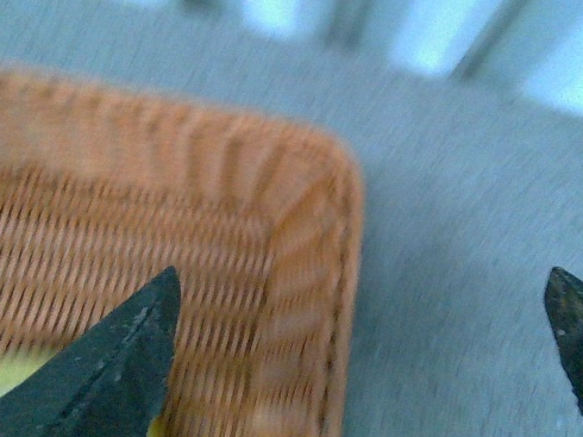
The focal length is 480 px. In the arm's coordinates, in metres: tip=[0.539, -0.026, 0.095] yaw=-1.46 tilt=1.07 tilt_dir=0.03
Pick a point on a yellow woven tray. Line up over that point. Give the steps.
Yellow woven tray: pixel (74, 191)
Spot straight below the gripper: (284, 374)
Gap right in the image: about -0.126 m
Gap up in the image: about 0.098 m
Image right, in the arm's axes = (cos(yaw), sin(yaw)) = (cos(-1.46), sin(-1.46)) = (0.111, -0.994)
Image up, in the arm's axes = (-sin(yaw), cos(yaw)) = (0.994, 0.111)
Move = gap right * image right + gap up * image up = -0.126 * (0.111, -0.994) + 0.098 * (0.994, 0.111) = (0.083, 0.136) m
Goal = tip + move = (0.539, -0.026) + (0.083, 0.136) = (0.622, 0.110) m
Distance to move = sqrt(0.083^2 + 0.136^2) = 0.159 m
Lined up before moving (within 0.02 m)? 0.159 >= 0.02, so no
